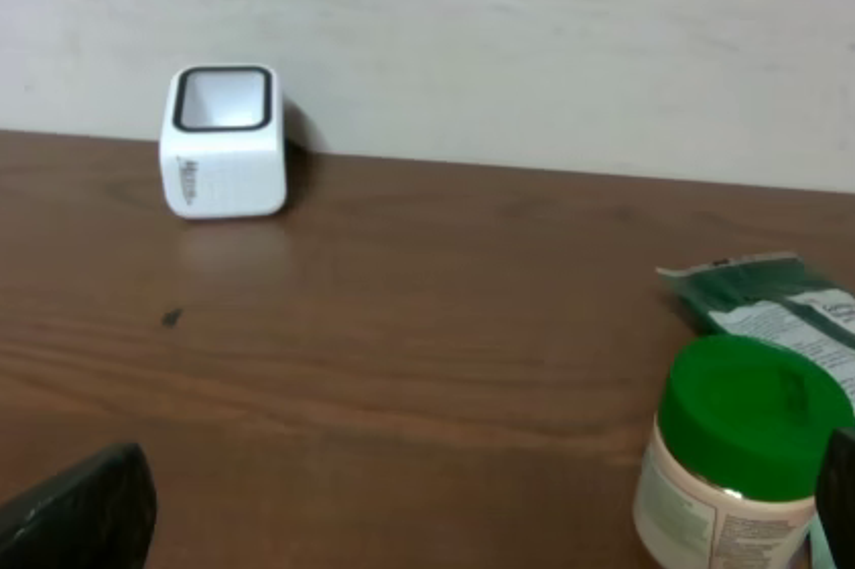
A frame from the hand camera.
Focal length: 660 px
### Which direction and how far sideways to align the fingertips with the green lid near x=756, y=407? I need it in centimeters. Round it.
10 cm to the right.

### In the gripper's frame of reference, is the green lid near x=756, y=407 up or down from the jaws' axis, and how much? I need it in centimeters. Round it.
8 cm down.

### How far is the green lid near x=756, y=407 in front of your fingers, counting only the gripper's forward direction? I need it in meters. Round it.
About 0.12 m.

